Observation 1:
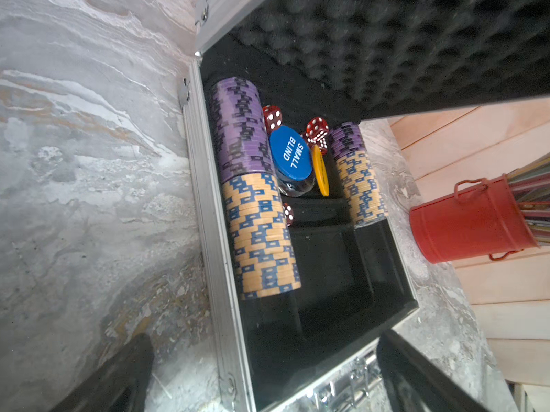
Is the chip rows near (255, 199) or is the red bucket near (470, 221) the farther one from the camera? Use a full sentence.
Seen from the camera, of the chip rows near (255, 199) and the red bucket near (470, 221) the further one is the red bucket.

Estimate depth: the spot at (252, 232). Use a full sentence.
The depth of the spot at (252, 232) is 12.7 cm.

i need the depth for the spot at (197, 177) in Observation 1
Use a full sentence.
The estimated depth of the spot at (197, 177) in Observation 1 from the camera is 14.8 cm.

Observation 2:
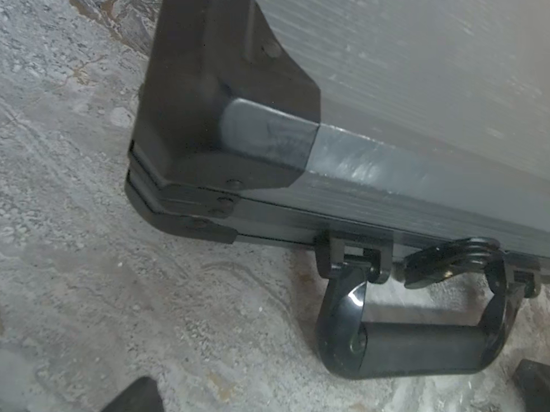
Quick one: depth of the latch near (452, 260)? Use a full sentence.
The range from the camera to the latch near (452, 260) is 17.2 cm.

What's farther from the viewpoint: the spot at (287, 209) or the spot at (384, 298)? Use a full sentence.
As for the spot at (287, 209) and the spot at (384, 298), the farther away is the spot at (384, 298).

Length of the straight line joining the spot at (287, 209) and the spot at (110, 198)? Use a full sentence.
As the crow flies, the spot at (287, 209) to the spot at (110, 198) is 8.9 cm.

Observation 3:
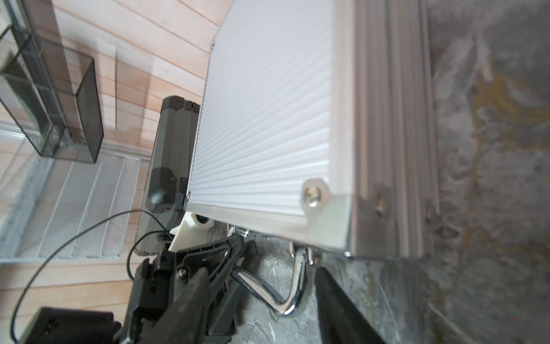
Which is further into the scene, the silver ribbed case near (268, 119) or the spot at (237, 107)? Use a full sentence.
For the silver ribbed case near (268, 119) versus the spot at (237, 107), the deeper object is the spot at (237, 107).

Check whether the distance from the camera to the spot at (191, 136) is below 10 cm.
no

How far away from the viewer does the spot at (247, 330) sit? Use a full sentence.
In this image, the depth of the spot at (247, 330) is roughly 19.0 cm.

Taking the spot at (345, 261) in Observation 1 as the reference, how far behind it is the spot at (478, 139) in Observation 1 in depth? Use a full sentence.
The spot at (478, 139) in Observation 1 sits deeper in the scene than the spot at (345, 261) in Observation 1, by 20.3 cm.

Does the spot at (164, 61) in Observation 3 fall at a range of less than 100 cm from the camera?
yes

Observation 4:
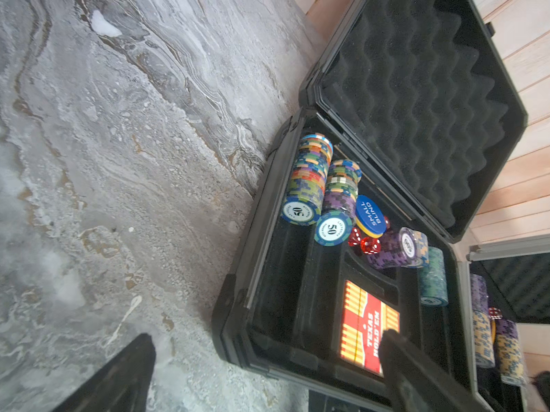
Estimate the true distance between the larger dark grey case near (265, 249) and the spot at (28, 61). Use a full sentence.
The distance separating the larger dark grey case near (265, 249) and the spot at (28, 61) is roughly 18.8 cm.

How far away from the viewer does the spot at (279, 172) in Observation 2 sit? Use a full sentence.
Measured from the camera, the spot at (279, 172) in Observation 2 is 11.4 cm away.

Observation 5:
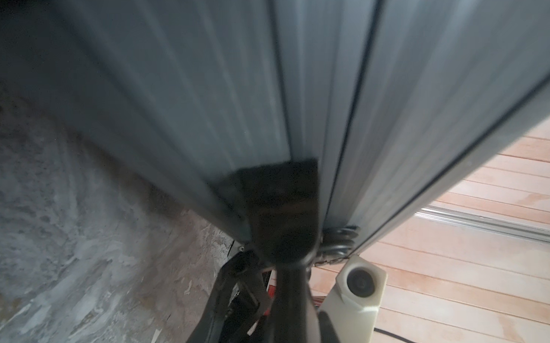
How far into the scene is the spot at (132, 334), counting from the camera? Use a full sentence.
Judging by eye, the spot at (132, 334) is 17.7 cm from the camera.

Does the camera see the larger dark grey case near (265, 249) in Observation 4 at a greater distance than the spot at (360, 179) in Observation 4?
no

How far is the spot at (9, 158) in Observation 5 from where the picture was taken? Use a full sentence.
The range from the camera to the spot at (9, 158) in Observation 5 is 9.9 cm.

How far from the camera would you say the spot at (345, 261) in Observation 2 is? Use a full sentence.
The spot at (345, 261) in Observation 2 appears at a camera distance of 16.3 cm.

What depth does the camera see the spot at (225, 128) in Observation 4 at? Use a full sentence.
In camera coordinates, the spot at (225, 128) in Observation 4 has a depth of 22.1 cm.

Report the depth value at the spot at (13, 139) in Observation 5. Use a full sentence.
The distance between the lens and the spot at (13, 139) in Observation 5 is 9.9 cm.

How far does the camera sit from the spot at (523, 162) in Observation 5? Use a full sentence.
The spot at (523, 162) in Observation 5 has a depth from the camera of 64.1 cm.

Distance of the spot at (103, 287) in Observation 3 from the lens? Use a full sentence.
The distance from the camera to the spot at (103, 287) in Observation 3 is 65.5 cm.

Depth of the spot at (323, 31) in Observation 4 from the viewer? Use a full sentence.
From where the picture was taken, the spot at (323, 31) in Observation 4 is about 40.5 cm away.

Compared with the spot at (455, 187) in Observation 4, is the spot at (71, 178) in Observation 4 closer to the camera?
yes

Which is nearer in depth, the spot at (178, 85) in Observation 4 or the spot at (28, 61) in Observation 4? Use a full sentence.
In the comparison between the spot at (178, 85) in Observation 4 and the spot at (28, 61) in Observation 4, the closer to the camera is the spot at (28, 61) in Observation 4.

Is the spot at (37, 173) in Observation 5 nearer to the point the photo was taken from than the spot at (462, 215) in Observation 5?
yes

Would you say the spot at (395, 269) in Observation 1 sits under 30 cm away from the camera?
yes

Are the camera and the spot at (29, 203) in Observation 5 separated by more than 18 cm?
no

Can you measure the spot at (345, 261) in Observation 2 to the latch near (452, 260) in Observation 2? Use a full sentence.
The latch near (452, 260) in Observation 2 lies at a distance from the spot at (345, 261) in Observation 2 of about 5.6 cm.

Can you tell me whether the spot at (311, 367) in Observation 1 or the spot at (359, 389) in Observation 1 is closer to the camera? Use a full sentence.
Depth-wise, of the spot at (311, 367) in Observation 1 and the spot at (359, 389) in Observation 1, the nearer is the spot at (311, 367) in Observation 1.

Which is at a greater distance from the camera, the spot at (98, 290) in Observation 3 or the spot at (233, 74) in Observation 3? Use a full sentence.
Depth comparison of the spot at (98, 290) in Observation 3 and the spot at (233, 74) in Observation 3: the farther is the spot at (98, 290) in Observation 3.

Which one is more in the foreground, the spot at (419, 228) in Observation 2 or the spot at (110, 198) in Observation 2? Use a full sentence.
Between the spot at (419, 228) in Observation 2 and the spot at (110, 198) in Observation 2, the one closer to the camera is the spot at (419, 228) in Observation 2.

